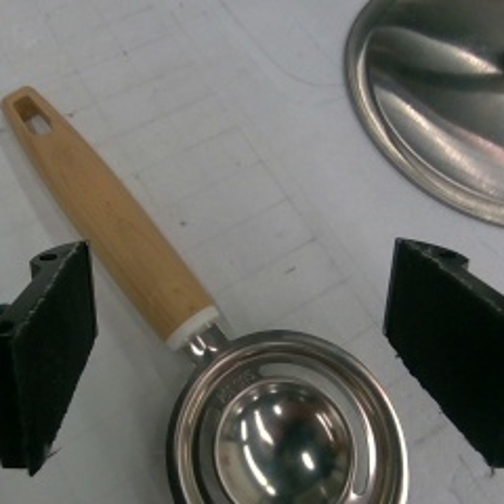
How far should the jaws open to grab the wooden handle?
Approx. 0.021 m

I'd like to know the distance between the small metal scoop at (286, 435) and the wooden handle at (154, 278).
Approx. 0.065 m

